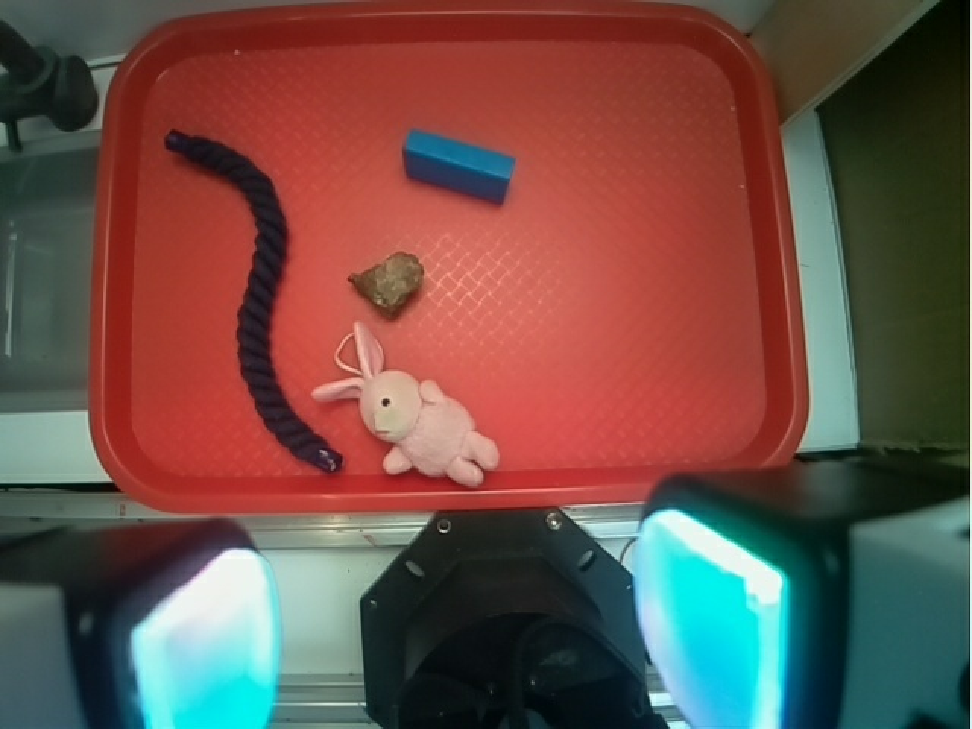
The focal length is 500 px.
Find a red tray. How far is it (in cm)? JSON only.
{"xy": [669, 228], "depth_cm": 29.9}
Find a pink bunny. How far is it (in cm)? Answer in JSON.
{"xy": [413, 427], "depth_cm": 26.1}
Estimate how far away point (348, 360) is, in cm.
28.8
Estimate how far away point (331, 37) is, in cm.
30.0
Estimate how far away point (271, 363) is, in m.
0.284
